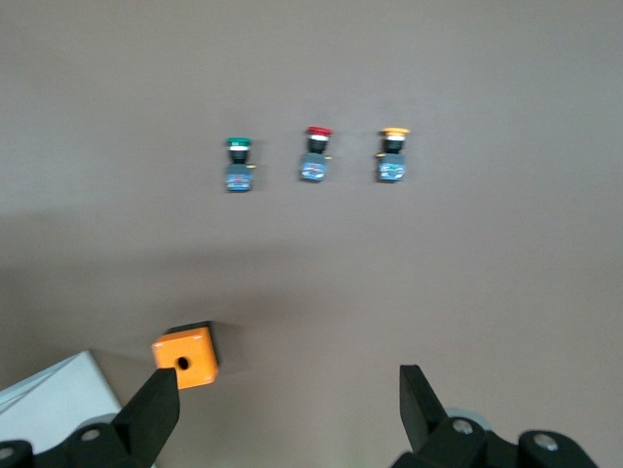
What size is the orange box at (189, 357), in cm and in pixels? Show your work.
Real size ~ 8.6 cm
Edge pixels: (157, 364), (215, 352)
Size in pixels = sqrt((215 - 157)**2 + (364 - 352)**2) = 59 px
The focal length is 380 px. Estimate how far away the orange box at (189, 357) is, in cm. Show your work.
Depth = focal length * real size / size in pixels = 380 * 8.6 / 59 = 55.4 cm
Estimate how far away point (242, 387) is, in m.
0.640
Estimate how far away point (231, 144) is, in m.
0.560
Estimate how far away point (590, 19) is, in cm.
56.7
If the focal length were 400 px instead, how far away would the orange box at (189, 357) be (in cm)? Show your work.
Depth = focal length * real size / size in pixels = 400 * 8.6 / 59 = 58.3 cm
